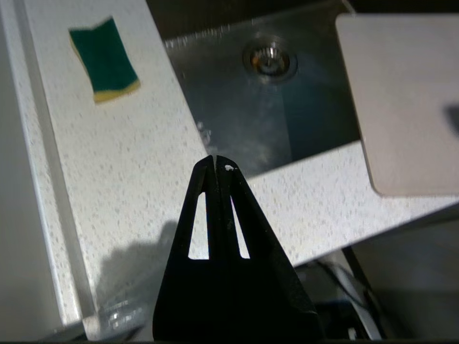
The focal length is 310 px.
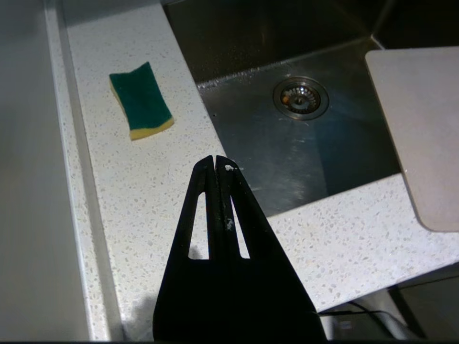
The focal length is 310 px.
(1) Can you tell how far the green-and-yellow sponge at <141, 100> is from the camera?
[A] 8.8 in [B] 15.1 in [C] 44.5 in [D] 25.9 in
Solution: B
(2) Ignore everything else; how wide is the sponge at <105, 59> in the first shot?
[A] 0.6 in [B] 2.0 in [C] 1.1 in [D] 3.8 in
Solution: B
